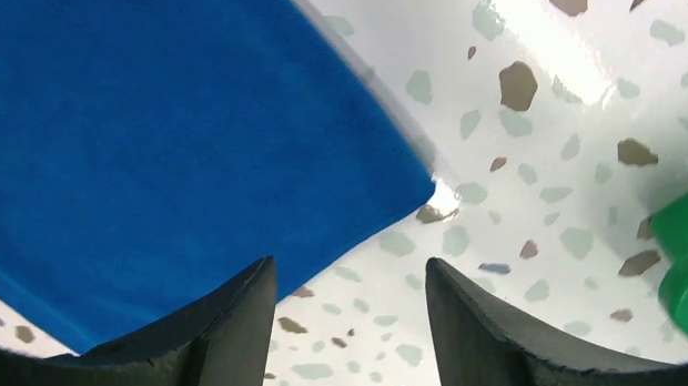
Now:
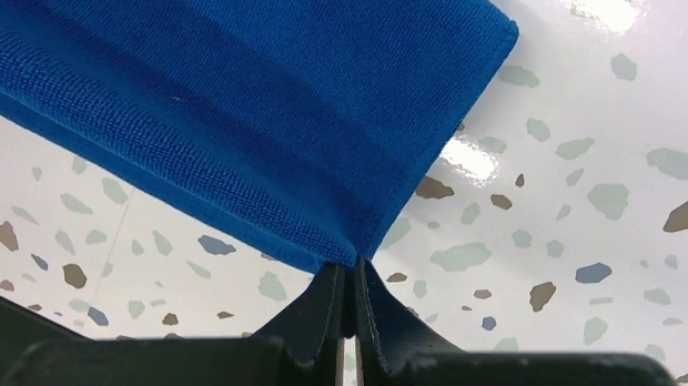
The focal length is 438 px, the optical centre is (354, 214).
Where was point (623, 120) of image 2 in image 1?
[415, 310]
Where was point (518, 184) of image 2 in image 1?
[350, 334]
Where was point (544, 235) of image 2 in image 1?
[368, 367]
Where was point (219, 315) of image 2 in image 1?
hidden
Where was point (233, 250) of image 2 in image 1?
hidden
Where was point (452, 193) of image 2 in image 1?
[306, 331]
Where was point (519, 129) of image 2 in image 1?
[349, 303]
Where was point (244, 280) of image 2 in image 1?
hidden
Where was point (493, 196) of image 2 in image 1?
[333, 338]
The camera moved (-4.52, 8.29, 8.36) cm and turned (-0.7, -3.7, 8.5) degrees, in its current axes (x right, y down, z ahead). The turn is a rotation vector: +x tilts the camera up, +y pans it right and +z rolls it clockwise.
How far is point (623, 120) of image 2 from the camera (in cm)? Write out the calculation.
In image 1: (415, 310)
Lens distortion: small
Without the rotation = (415, 310) rotated by (0.7, 3.7, -8.5) degrees = (457, 293)
Shift in y = 293 - 120 = 173 px
Pixels from centre = 293 - 214 = 79 px
Depth = (focal length * move down - pixels from centre * move ahead) / shift = (438 * 8.29 - 79 * 8.36) / 173 = (3631.02 - 660.44) / 173 = 2970.58 / 173 = 17.2 cm
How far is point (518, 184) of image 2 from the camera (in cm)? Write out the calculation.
In image 1: (350, 334)
Lens distortion: small
Without the rotation = (350, 334) rotated by (0.7, 3.7, -8.5) degrees = (396, 326)
Shift in y = 326 - 184 = 142 px
Pixels from centre = 326 - 214 = 112 px
Depth = (focal length * move down - pixels from centre * move ahead) / shift = (438 * 8.29 - 112 * 8.36) / 142 = (3631.02 - 936.32) / 142 = 2694.7 / 142 = 19.0 cm
